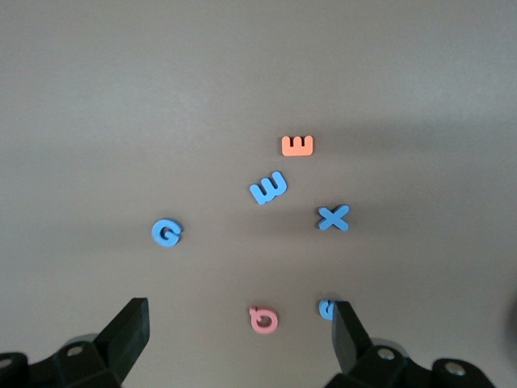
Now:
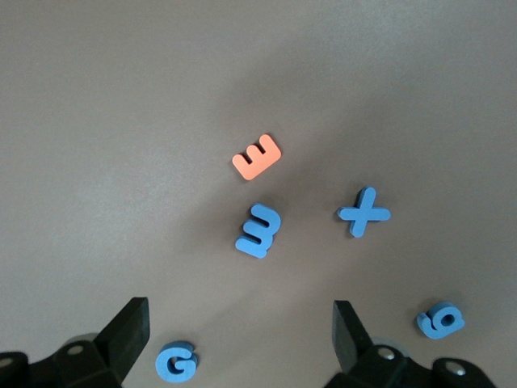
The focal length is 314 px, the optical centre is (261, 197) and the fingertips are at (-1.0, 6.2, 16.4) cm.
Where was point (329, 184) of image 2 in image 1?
[325, 189]
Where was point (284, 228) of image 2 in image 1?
[284, 196]
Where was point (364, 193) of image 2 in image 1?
[342, 207]
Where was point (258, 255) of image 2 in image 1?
[258, 201]
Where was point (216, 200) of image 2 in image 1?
[257, 154]
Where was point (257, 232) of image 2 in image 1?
[268, 188]
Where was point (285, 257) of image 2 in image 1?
[273, 214]
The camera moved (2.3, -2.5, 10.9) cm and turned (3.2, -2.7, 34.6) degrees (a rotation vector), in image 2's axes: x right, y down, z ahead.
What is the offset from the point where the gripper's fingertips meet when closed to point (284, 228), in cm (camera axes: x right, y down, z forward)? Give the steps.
Same point in image 1: (284, 196)
Lens distortion: small
With the camera's turn undone = (284, 196) rotated by (-3.2, 2.7, -34.6) degrees = (299, 195)
Shift in y = 195 - 228 = -33 px
Pixels from centre = 195 - 197 = -2 px
Depth = (focal length × move down - pixels from centre × move ahead) / shift = (314 × (-2.5) - (-2) × 10.9) / (-33) = (-785 - (-21.8)) / (-33) = -763.2 / (-33) = 23.1 cm
Right of the camera = (x - centre x) × depth / focal length = (284 - 261) × 23.1 / 314 = 1.7 cm
Down from the camera = (y - centre y) × depth / focal length = (228 - 197) × 23.1 / 314 = 2.3 cm
Offset = (right, down, depth) - fingertips = (1.7, 2.3, 23.1) - (-1.0, 6.2, 16.4) = (2.7, -3.9, 6.7) cm
Between the fingers? no
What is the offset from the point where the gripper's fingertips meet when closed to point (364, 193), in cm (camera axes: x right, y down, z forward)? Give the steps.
Same point in image 1: (342, 207)
Lens distortion: small
With the camera's turn undone = (342, 207) rotated by (-3.2, 2.7, -34.6) degrees = (353, 171)
Shift in y = 171 - 193 = -22 px
Pixels from centre = 171 - 197 = -26 px
Depth = (focal length × move down - pixels from centre × move ahead) / shift = (314 × (-2.5) - (-26) × 10.9) / (-22) = (-785 - (-283.4)) / (-22) = -501.6 / (-22) = 22.8 cm
Right of the camera = (x - centre x) × depth / focal length = (364 - 261) × 22.8 / 314 = 7.5 cm
Down from the camera = (y - centre y) × depth / focal length = (193 - 197) × 22.8 / 314 = -0.3 cm
Offset = (right, down, depth) - fingertips = (7.5, -0.3, 22.8) - (-1.0, 6.2, 16.4) = (8.5, -6.5, 6.4) cm
Between the fingers? no
